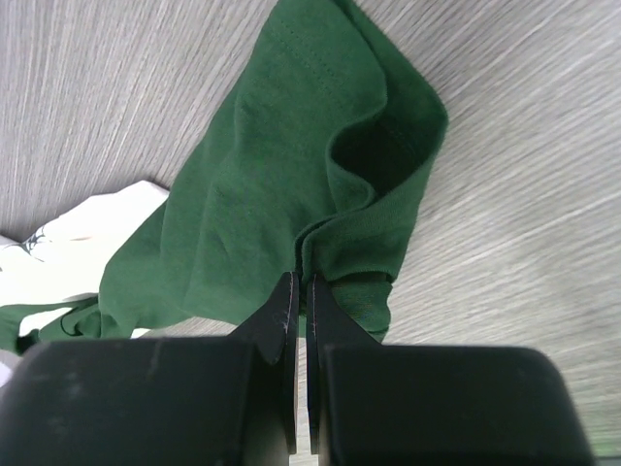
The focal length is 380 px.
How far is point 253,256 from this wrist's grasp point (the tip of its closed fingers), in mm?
65

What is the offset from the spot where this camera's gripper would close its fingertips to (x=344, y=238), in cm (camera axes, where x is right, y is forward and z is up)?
(1.6, 0.3, 1.6)

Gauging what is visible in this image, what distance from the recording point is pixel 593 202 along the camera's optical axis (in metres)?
0.15

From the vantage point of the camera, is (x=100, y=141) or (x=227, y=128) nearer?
(x=227, y=128)

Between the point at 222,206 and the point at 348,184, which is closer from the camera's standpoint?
the point at 348,184

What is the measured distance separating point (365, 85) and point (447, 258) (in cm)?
9.4

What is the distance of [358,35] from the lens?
14.6cm

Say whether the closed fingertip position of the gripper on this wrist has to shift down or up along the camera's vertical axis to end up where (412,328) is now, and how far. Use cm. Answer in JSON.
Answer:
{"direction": "down", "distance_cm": 4.0}

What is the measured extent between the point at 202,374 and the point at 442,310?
0.20m

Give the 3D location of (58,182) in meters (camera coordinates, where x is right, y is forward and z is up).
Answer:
(-0.201, 0.298, 0.040)

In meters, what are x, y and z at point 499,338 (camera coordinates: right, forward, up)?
(0.102, 0.206, -0.058)

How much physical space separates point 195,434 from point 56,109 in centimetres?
28.9

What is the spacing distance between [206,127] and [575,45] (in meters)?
0.17

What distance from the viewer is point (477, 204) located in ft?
0.55

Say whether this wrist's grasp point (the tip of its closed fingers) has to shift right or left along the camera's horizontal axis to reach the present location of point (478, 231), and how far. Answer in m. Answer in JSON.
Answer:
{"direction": "right", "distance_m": 0.080}

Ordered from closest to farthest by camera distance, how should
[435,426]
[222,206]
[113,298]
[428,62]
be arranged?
[435,426], [428,62], [222,206], [113,298]

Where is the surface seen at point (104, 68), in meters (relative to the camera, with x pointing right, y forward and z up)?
(-0.117, 0.212, 0.093)

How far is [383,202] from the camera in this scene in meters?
0.15

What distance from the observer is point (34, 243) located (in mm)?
297

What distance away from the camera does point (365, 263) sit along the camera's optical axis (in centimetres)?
15.8

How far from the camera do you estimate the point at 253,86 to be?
169 mm

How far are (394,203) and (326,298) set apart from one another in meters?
0.06

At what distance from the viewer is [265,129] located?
17.8 cm

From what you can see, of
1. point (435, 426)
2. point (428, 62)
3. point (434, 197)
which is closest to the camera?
point (435, 426)

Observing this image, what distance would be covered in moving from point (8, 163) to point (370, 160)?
317 mm

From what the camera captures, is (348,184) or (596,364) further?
(596,364)

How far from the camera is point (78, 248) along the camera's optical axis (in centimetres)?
28.2
